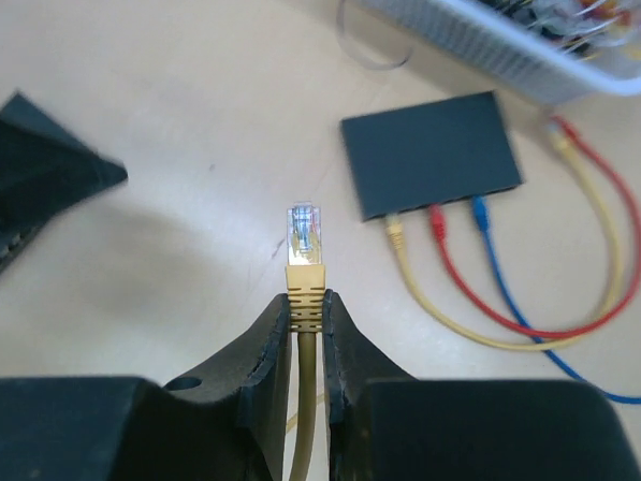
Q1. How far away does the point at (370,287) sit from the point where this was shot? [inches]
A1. 15.7 inches

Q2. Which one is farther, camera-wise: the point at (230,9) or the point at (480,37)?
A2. the point at (230,9)

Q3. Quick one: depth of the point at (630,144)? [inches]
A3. 17.0 inches

